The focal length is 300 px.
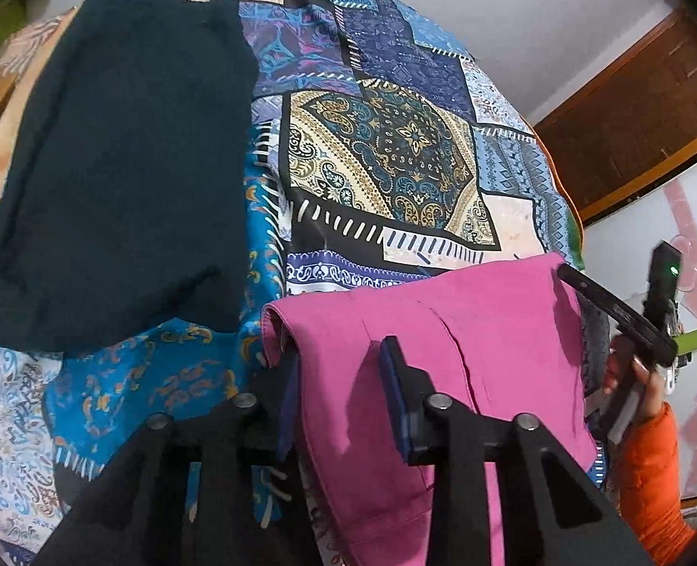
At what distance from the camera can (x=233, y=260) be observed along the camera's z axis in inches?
5.24

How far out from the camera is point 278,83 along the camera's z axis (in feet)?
0.756

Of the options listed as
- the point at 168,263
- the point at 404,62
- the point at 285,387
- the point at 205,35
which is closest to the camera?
the point at 285,387

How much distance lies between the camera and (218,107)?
153 millimetres

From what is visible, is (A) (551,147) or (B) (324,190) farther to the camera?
(A) (551,147)

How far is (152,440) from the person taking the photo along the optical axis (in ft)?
0.181

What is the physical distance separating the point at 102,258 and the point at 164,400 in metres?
0.083

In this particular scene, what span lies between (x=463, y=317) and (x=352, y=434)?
0.371 ft

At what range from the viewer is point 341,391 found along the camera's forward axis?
0.109 m

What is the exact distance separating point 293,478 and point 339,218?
15.6 cm

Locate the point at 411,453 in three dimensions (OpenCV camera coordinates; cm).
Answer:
(1.6, 4.3, 6.4)

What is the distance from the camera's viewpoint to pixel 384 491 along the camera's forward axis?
94 millimetres

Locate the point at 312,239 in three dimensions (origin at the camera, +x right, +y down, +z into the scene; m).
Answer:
(-0.021, -0.025, 0.171)

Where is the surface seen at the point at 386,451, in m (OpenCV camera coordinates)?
(0.015, 0.067, 0.104)

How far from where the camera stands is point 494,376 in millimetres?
162

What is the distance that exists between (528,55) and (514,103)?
0.483 metres

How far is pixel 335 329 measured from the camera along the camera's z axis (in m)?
0.126

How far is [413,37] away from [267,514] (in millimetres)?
572

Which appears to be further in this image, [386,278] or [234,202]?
[386,278]

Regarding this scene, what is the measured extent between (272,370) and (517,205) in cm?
36.4

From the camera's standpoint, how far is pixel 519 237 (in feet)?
1.025

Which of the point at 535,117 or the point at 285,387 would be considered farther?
the point at 535,117

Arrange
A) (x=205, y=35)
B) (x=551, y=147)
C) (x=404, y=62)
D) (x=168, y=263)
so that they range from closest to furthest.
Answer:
(x=168, y=263) < (x=205, y=35) < (x=404, y=62) < (x=551, y=147)
